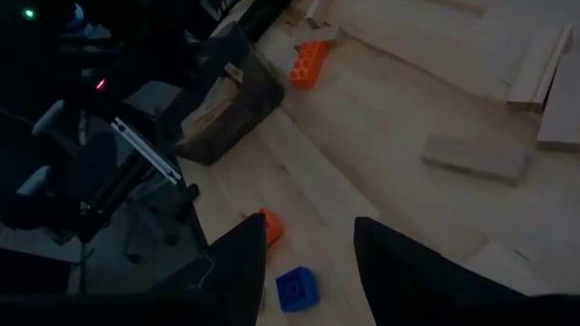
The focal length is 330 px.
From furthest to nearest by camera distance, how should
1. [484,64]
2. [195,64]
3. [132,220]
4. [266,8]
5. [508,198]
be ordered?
1. [132,220]
2. [266,8]
3. [195,64]
4. [484,64]
5. [508,198]

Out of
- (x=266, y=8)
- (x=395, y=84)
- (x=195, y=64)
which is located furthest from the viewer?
(x=266, y=8)

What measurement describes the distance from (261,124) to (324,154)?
13.7cm

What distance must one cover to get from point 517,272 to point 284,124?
305mm

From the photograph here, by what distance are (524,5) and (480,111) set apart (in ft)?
0.380

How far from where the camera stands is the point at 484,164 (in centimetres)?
26.0

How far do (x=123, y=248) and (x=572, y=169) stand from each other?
8.131 ft

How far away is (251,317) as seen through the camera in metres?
0.081

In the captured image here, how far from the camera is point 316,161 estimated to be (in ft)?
1.262

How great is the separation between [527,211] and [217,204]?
1.174 ft

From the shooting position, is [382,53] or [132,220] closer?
[382,53]

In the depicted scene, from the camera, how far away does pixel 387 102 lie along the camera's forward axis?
1.181ft

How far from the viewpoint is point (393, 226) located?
29.5 centimetres

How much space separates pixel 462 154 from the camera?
0.897ft

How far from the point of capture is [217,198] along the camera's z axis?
0.470m

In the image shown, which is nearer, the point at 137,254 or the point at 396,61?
the point at 396,61

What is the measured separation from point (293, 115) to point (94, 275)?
252.4 cm

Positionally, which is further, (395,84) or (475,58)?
(395,84)

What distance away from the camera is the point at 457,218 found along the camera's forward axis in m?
0.267

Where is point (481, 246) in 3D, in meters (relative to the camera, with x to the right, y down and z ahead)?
(0.145, 0.063, 0.248)

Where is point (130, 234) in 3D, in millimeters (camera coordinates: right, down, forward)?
(-1108, 495, 2226)

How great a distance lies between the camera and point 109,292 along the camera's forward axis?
2.103 meters

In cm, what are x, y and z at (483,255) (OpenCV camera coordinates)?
(14.5, 6.9, 24.5)
